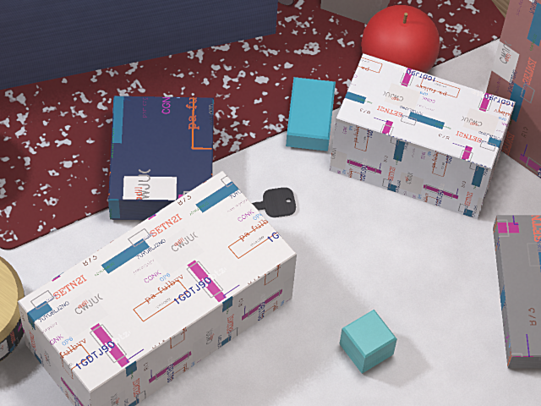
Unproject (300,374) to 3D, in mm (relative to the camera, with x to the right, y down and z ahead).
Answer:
(21, 120, 1180)

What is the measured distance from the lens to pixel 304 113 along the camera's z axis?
1.27m

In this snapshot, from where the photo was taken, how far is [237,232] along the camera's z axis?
3.805ft

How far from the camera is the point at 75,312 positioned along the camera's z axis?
112.3 cm

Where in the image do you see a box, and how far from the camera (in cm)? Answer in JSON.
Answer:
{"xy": [419, 135], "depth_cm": 120.0}

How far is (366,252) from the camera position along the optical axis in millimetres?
1233

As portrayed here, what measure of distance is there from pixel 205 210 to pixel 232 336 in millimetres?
92

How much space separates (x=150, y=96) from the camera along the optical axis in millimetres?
1257

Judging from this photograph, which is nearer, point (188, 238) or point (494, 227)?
point (188, 238)

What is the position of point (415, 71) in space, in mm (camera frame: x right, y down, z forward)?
(105, -96, 1229)

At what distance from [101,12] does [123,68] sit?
0.238 feet

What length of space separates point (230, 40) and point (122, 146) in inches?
5.62

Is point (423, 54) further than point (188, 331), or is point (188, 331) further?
point (423, 54)

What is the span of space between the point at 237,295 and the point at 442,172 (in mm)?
185

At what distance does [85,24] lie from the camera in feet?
4.10

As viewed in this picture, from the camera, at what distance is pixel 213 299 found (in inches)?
44.57

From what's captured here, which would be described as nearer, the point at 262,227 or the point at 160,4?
the point at 262,227

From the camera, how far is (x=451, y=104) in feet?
3.99

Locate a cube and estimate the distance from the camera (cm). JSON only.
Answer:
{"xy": [368, 341], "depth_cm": 116.5}
